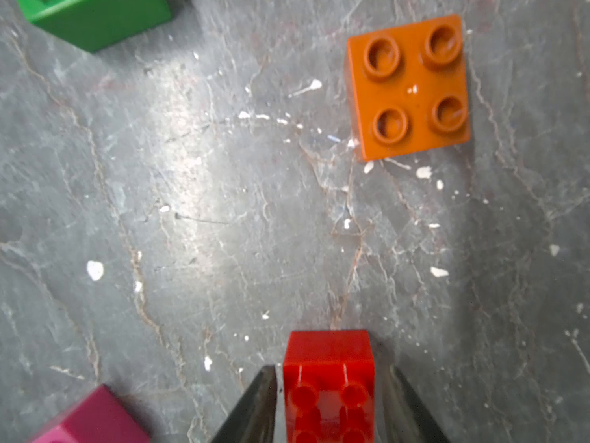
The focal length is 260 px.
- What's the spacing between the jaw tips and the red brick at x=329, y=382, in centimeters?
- about 0.6 centimetres
